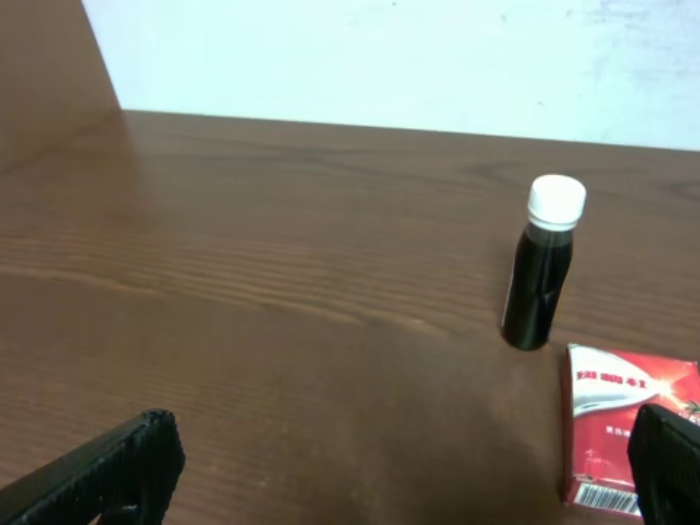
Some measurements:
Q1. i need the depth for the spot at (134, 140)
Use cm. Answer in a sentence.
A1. Along the camera's viewing axis, the spot at (134, 140) is 62.2 cm out.

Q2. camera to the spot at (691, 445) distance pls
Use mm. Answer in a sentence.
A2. The distance between the lens and the spot at (691, 445) is 70 mm.

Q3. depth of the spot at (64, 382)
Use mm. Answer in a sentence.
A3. From where the picture was taken, the spot at (64, 382) is about 317 mm away.

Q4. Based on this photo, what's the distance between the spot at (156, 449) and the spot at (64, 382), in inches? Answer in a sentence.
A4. The direct distance between the spot at (156, 449) and the spot at (64, 382) works out to 10.7 in.

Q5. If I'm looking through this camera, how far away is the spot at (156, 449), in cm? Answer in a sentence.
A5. The spot at (156, 449) is at a depth of 9.1 cm.

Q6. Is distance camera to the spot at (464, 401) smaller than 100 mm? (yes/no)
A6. no

